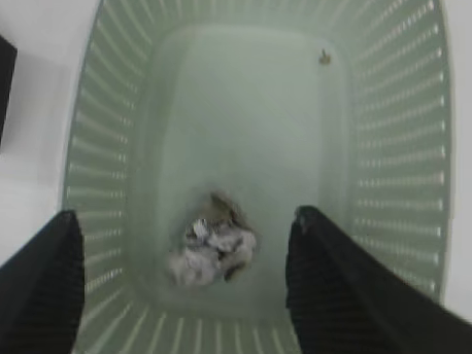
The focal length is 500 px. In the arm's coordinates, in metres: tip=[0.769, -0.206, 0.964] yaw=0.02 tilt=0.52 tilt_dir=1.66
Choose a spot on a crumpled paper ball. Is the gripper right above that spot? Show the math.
Crumpled paper ball: pixel (211, 250)
Where the gripper would land: (189, 189)
Offset right in the image: about 0.012 m
Offset up in the image: about -0.034 m
Image right, in the arm's axes = (cos(yaw), sin(yaw)) = (cos(0.02), sin(0.02)) = (1.000, 0.020)
Image up, in the arm's axes = (-sin(yaw), cos(yaw)) = (-0.020, 1.000)
Move = offset right * image right + offset up * image up = 0.012 * (1.000, 0.020) + (-0.034) * (-0.020, 1.000) = (0.013, -0.034) m
Target = tip + move = (0.769, -0.206) + (0.013, -0.034) = (0.782, -0.240) m
Length of the move = sqrt(0.013^2 + (-0.034)^2) = 0.036 m
Lined up (within 0.02 m)? 0.036 >= 0.02, so no
